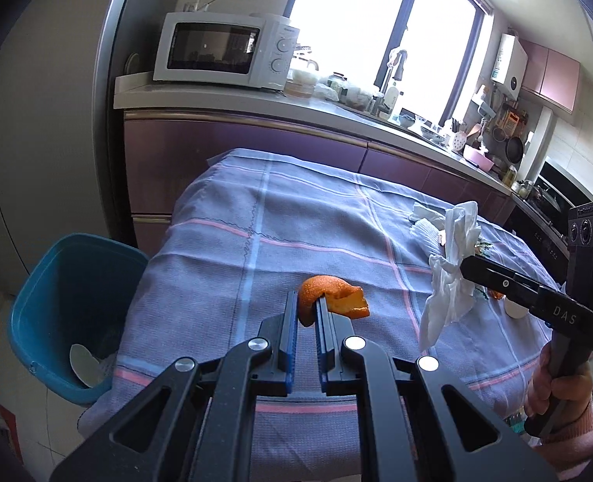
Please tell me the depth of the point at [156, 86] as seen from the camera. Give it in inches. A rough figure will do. 18 inches
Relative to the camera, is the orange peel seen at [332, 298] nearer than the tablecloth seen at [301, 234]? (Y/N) Y
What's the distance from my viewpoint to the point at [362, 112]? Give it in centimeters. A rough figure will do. 101 centimeters
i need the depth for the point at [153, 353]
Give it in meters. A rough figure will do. 0.11 meters
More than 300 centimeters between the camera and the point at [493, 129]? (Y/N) N
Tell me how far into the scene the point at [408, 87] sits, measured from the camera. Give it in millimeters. 1175 millimeters
